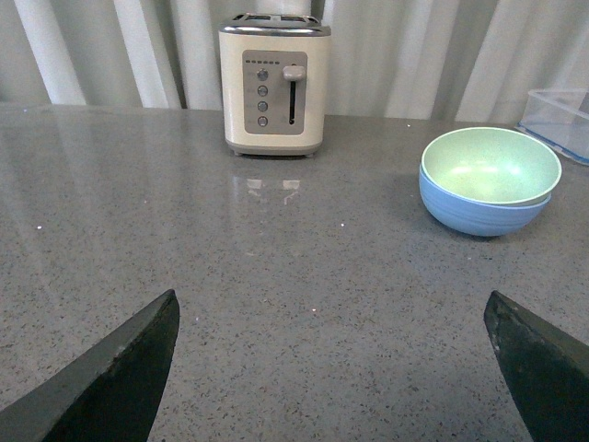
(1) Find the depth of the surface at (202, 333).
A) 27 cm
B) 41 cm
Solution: A
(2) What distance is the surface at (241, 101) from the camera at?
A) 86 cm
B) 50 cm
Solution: B
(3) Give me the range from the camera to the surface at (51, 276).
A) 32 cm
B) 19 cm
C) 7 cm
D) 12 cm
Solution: A
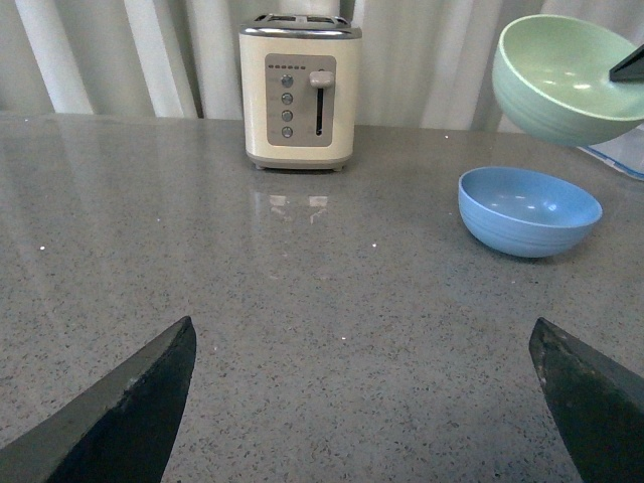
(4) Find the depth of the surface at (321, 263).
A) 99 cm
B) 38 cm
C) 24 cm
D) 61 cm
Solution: B
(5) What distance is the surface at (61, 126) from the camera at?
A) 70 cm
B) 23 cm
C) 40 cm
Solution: A
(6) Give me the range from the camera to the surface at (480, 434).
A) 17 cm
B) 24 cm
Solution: B
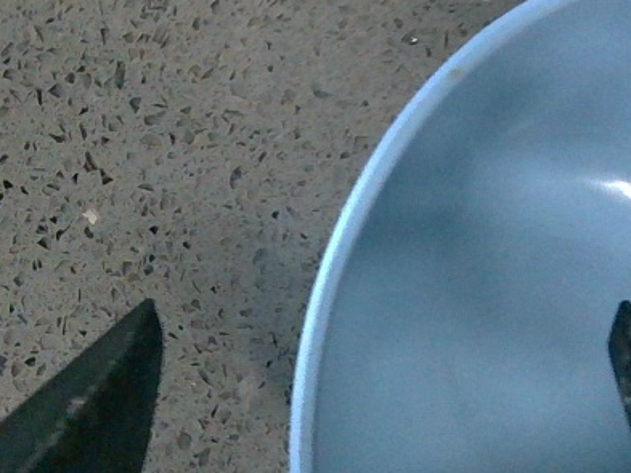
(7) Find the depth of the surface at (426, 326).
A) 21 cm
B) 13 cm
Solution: B
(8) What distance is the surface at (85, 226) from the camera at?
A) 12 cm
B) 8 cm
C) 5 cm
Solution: A
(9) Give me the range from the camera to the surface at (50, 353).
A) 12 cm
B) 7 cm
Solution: A
